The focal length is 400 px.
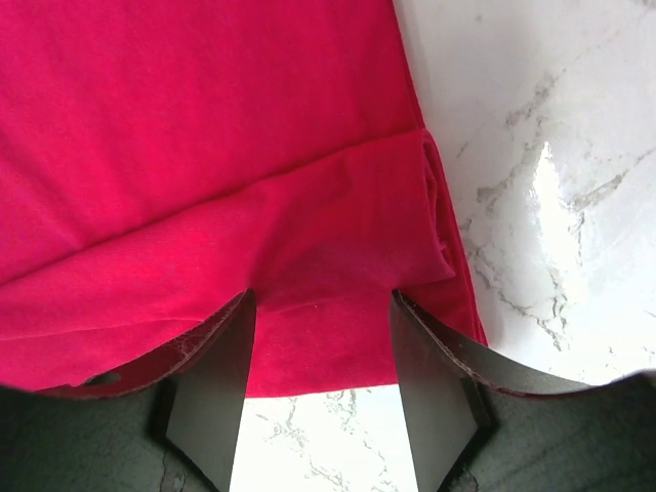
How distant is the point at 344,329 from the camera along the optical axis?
16.7cm

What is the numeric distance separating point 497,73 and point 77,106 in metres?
0.164

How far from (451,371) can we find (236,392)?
6.7 cm

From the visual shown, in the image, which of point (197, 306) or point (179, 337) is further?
point (197, 306)

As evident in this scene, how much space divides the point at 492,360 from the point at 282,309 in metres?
0.101

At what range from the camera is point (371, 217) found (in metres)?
0.140

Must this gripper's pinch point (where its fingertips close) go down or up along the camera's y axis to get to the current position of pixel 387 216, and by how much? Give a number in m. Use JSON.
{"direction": "up", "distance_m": 0.031}

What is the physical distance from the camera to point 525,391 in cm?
6.2

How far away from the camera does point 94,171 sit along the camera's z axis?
0.179m

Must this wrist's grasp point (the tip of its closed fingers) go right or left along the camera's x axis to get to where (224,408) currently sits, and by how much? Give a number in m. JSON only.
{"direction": "left", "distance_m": 0.025}

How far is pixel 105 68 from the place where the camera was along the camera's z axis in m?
0.156

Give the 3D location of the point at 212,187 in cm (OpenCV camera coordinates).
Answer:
(-4.6, -2.4, 16.4)

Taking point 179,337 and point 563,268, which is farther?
point 563,268

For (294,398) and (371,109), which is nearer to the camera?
(371,109)

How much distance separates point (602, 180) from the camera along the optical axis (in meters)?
0.118

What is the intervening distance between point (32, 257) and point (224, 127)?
0.488 feet

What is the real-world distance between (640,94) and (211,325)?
0.132 m

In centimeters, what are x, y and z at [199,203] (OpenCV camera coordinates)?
(-5.4, -1.8, 16.9)

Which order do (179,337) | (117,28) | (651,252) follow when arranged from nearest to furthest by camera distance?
(179,337), (651,252), (117,28)

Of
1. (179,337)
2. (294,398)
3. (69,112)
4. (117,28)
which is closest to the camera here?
(179,337)

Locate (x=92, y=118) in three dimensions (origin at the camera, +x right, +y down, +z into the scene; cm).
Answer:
(-9.9, -5.4, 16.8)

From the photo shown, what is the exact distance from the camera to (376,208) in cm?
13.9

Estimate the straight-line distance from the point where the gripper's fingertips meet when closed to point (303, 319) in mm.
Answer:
25

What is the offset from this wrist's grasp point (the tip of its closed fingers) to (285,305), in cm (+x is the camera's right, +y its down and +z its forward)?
(-1.5, 0.4, 1.9)

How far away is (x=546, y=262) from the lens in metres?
0.133

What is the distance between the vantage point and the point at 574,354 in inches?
5.64
